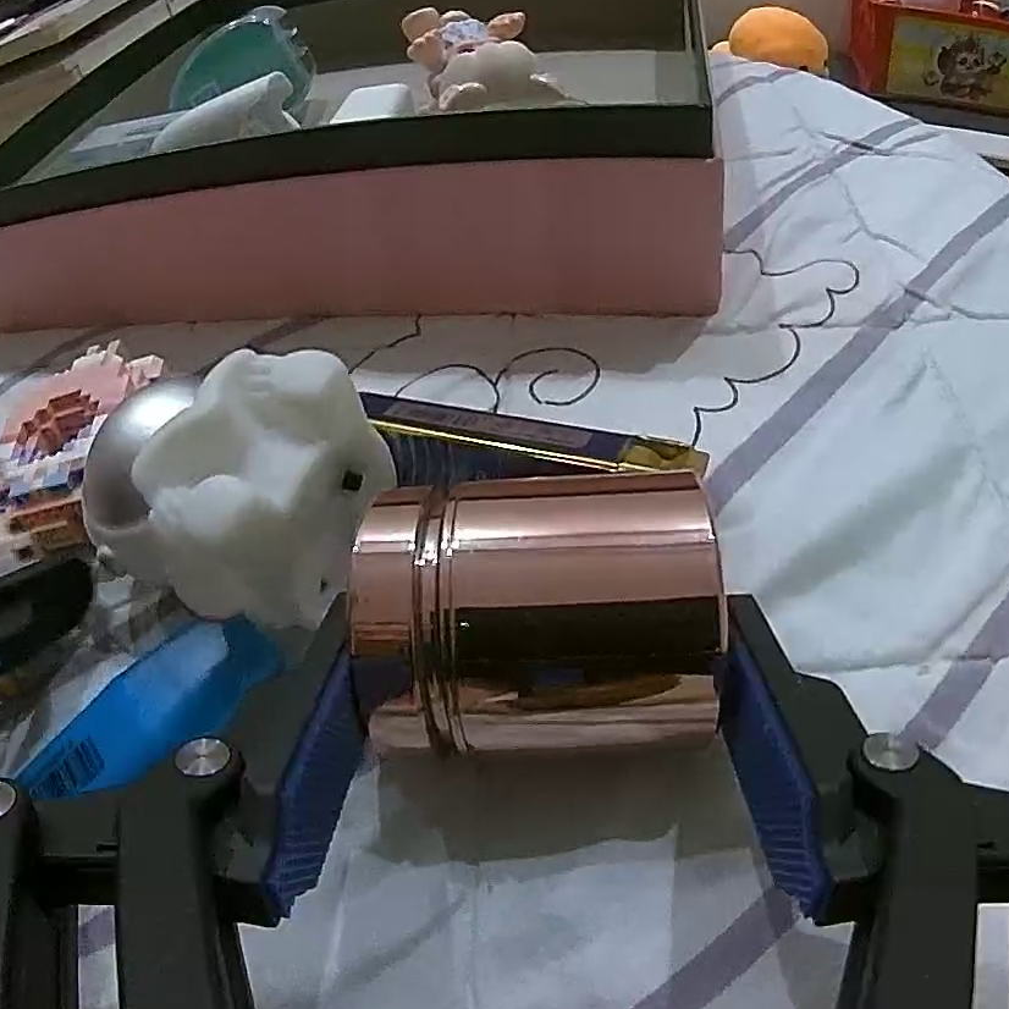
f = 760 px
Prompt: Does the copper canister have a width larger than 90 mm?
Response: no

Prompt: The pink black-rimmed box and the copper canister: which is further from the camera? Use a full sentence.
Response: From the camera's viewpoint, the farther of the pink black-rimmed box and the copper canister is the pink black-rimmed box.

